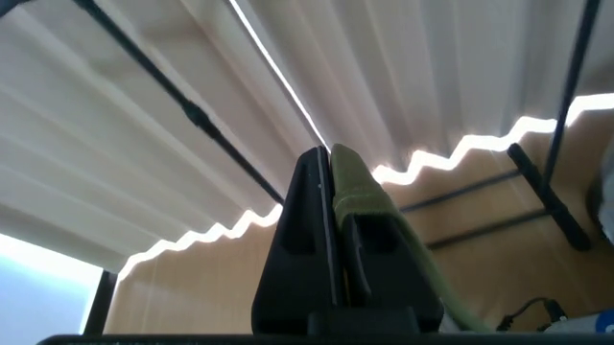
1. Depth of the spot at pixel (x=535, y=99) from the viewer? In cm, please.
107.5 centimeters
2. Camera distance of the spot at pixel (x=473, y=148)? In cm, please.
123.3 centimeters
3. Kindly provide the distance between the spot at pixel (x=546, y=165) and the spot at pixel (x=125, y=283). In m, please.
1.963 meters
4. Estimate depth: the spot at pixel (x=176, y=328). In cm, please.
141.4 centimeters
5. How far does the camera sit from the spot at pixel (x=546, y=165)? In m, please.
0.946 meters
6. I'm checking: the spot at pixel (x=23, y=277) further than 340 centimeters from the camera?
No
